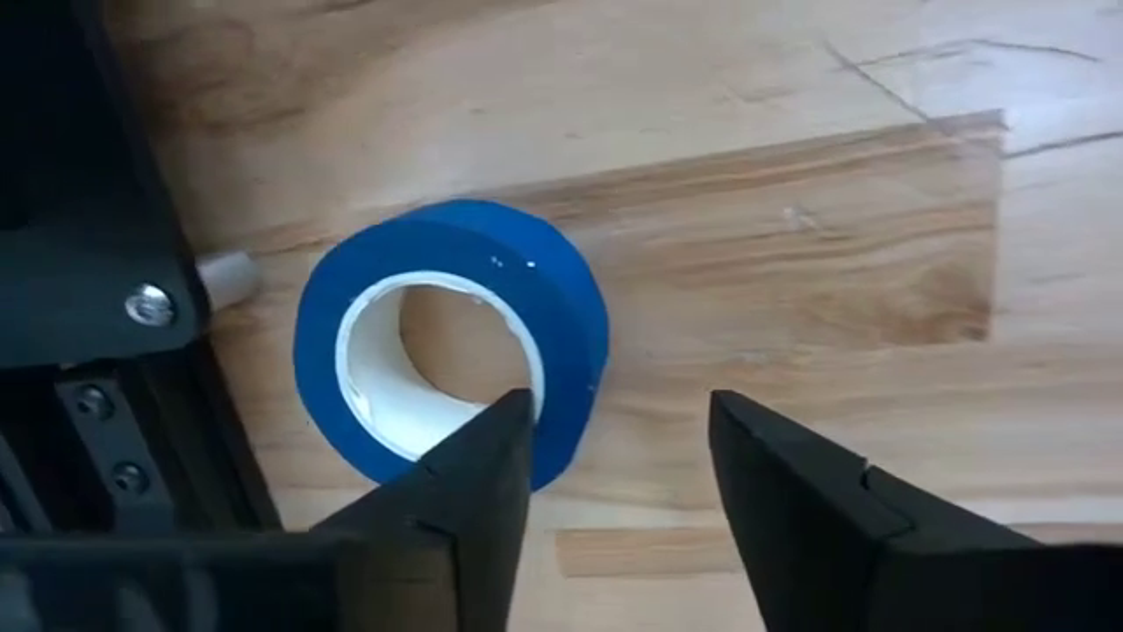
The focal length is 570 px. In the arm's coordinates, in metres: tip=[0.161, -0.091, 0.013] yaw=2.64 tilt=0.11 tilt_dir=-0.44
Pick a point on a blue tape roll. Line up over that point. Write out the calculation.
Blue tape roll: pixel (453, 359)
Going straight down, the gripper lands at: (621, 368)
Error right in the image ≈ -0.041 m
Error up in the image ≈ -0.001 m
Image right, in the arm's axes = (cos(yaw), sin(yaw)) = (cos(2.64), sin(2.64)) = (-0.877, 0.481)
Image up, in the arm's axes = (-sin(yaw), cos(yaw)) = (-0.481, -0.877)
Move = error right · image right + error up · image up = -0.041 · (-0.877, 0.481) + (-0.001) · (-0.481, -0.877) = (0.036, -0.019) m
New position = tip + move = (0.161, -0.091) + (0.036, -0.019) = (0.197, -0.110) m
Distance to move = √(0.036² + (-0.019)²) = 0.041 m
Lined up before moving (within 0.02 m)? 0.041 ≥ 0.02, so no
